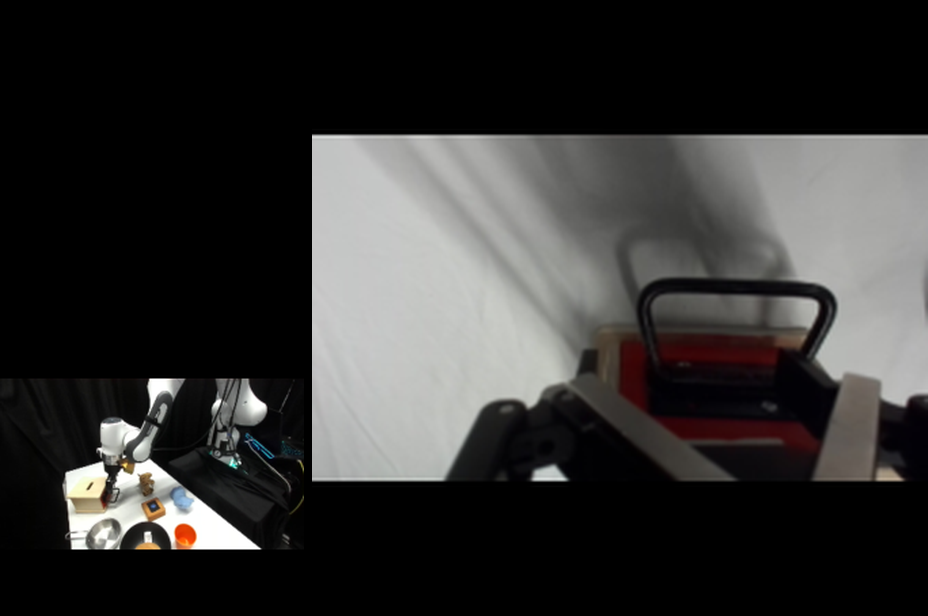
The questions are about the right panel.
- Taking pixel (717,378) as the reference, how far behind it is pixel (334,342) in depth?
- approximately 5.2 cm
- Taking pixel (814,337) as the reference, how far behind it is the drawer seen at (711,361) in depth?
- approximately 3.1 cm
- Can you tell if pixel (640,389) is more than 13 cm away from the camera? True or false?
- true
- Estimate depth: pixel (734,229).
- approximately 19.9 cm
